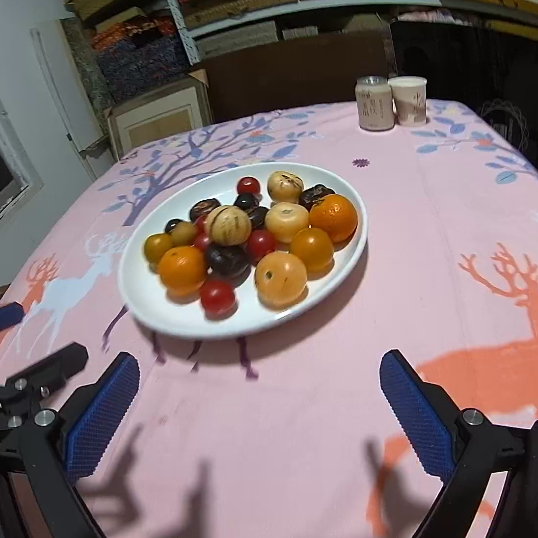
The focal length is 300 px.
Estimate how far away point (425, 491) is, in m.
0.124
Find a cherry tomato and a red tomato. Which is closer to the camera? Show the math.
Cherry tomato: pixel (216, 294), depth ≈ 24.2 cm
Red tomato: pixel (259, 243), depth ≈ 27.5 cm
Compare the depths: 24.2 < 27.5
Closer to the camera: cherry tomato
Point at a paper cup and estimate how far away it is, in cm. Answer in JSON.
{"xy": [407, 88], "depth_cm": 40.0}
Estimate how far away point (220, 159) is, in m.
0.521
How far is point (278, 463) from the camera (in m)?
0.166
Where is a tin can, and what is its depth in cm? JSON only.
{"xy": [374, 93], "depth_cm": 41.5}
